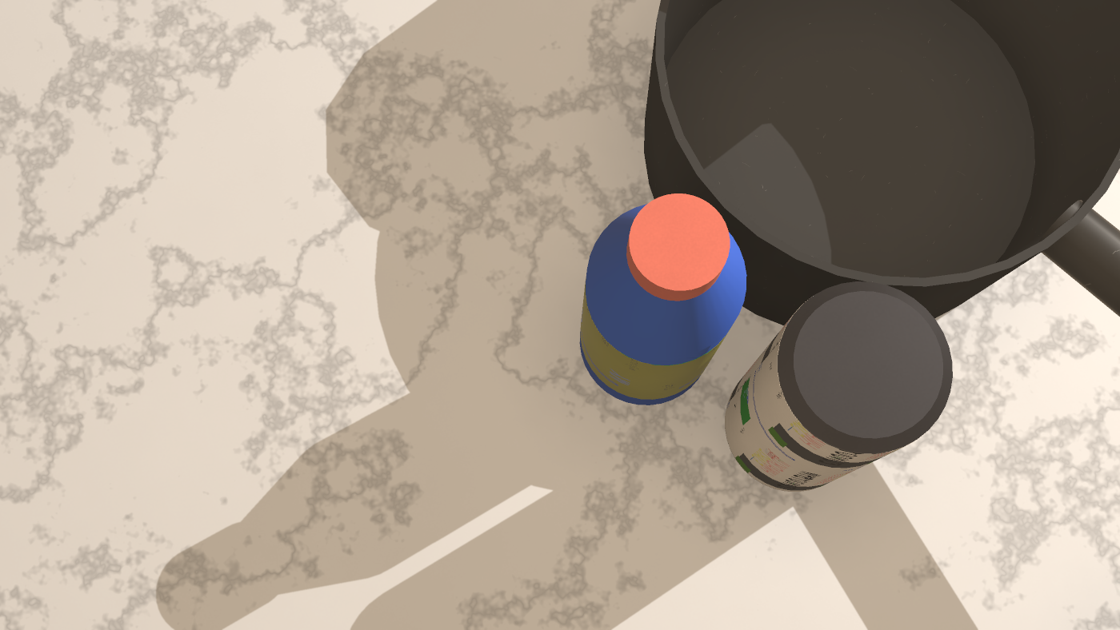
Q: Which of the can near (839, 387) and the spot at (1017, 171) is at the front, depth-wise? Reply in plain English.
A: Between the can near (839, 387) and the spot at (1017, 171), the one closer to the camera is the can near (839, 387).
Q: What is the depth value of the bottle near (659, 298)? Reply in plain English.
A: The camera's distance to the bottle near (659, 298) comes out to 0.411 m.
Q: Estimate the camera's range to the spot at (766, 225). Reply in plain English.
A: The spot at (766, 225) lies at roughly 0.546 m from the camera.
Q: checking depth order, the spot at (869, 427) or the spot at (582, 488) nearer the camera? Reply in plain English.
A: From the camera's viewpoint, the closer of the spot at (869, 427) and the spot at (582, 488) is the spot at (869, 427).
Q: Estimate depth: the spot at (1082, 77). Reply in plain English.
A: The spot at (1082, 77) has a depth from the camera of 0.508 m.
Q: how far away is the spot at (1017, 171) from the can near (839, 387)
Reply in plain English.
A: The distance from the can near (839, 387) to the spot at (1017, 171) is 0.202 m.
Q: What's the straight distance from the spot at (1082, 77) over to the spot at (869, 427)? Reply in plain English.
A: Taking depth into account, the spot at (1082, 77) and the spot at (869, 427) are 0.197 m apart.
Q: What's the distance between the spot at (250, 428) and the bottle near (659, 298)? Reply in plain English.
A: The vector from the spot at (250, 428) to the bottle near (659, 298) has a length of 0.200 m.
